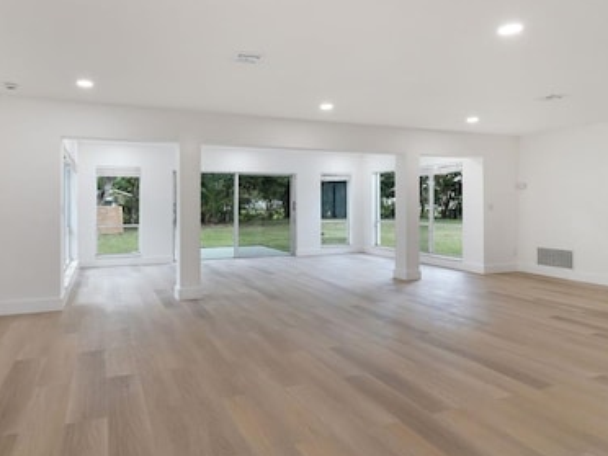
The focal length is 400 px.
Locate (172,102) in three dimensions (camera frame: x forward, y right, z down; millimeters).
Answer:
(4850, -1702, -1609)

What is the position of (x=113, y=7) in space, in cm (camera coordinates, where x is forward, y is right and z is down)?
(241, -125, -144)

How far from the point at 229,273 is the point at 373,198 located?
4829 millimetres

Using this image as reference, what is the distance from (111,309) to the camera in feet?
15.8

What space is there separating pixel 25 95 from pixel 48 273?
7.11ft

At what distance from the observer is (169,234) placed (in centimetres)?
850

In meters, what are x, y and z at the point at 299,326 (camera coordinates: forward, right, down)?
(4.42, -0.08, 1.06)

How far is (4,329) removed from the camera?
389 centimetres

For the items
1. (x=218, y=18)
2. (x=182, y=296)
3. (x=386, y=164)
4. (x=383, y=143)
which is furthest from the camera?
(x=386, y=164)

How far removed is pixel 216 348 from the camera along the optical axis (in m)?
3.62

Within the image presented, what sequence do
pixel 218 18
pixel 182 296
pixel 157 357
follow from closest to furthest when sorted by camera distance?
1. pixel 218 18
2. pixel 157 357
3. pixel 182 296

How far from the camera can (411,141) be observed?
7316 mm

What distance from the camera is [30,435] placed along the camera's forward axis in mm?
2135

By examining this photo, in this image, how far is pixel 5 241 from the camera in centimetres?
435

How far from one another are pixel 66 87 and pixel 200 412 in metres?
3.71

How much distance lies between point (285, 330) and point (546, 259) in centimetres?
597

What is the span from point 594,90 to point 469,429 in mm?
4396

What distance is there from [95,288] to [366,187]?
23.6 feet

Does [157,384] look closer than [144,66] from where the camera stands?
Yes

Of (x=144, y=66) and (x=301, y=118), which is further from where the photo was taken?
(x=301, y=118)

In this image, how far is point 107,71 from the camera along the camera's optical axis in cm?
360

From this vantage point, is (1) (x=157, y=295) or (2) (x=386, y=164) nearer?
(1) (x=157, y=295)

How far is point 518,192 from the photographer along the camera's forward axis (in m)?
8.41
